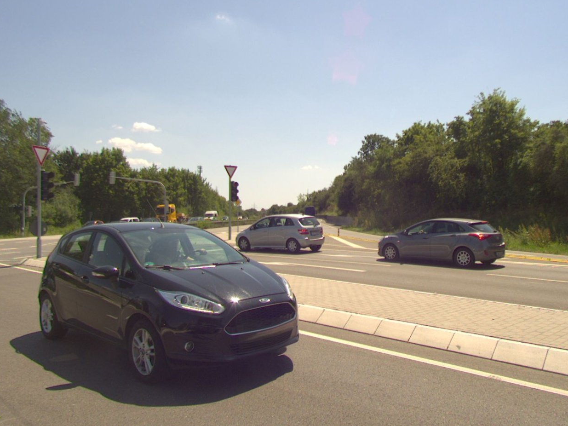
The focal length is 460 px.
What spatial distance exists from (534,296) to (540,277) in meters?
3.14

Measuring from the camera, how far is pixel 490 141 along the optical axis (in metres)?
31.2

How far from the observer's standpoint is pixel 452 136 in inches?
1453

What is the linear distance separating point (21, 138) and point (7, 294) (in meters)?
55.4

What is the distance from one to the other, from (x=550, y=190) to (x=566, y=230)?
4327 millimetres

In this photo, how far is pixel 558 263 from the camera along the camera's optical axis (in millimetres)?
14530

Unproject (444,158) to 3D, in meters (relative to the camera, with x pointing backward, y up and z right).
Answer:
(-33.77, 4.03, 12.08)

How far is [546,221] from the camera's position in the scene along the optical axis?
90.1ft

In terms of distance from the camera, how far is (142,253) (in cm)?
680

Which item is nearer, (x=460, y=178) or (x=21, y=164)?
(x=460, y=178)

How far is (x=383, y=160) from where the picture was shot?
146ft

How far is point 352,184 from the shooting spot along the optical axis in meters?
56.7

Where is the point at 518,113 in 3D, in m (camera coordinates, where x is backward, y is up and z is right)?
(-32.94, 7.15, 17.37)

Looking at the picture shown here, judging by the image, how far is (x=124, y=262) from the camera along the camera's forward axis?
21.8 ft

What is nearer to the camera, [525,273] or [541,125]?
[525,273]

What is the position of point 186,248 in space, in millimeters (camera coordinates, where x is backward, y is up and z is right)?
(-6396, -471, -1315)

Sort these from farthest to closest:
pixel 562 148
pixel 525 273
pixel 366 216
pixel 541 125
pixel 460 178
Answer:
1. pixel 366 216
2. pixel 460 178
3. pixel 541 125
4. pixel 562 148
5. pixel 525 273

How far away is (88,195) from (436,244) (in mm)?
67531

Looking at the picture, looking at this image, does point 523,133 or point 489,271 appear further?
point 523,133

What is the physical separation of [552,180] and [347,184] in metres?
32.3

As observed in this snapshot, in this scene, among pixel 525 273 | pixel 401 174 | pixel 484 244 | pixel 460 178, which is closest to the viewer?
pixel 525 273

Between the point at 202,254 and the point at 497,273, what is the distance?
346 inches

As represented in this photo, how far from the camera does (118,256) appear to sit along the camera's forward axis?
6633 millimetres
